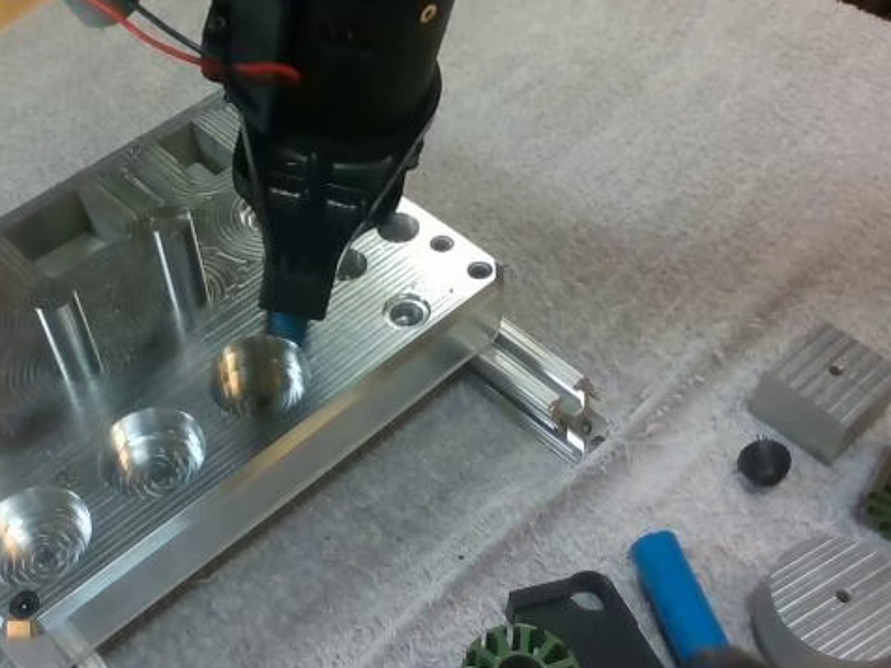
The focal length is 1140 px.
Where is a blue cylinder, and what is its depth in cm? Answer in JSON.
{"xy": [689, 624], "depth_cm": 39.9}
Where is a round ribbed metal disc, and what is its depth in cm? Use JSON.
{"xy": [822, 607], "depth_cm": 39.0}
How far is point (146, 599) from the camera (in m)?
0.408
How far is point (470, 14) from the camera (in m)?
0.649
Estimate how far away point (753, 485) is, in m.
0.448
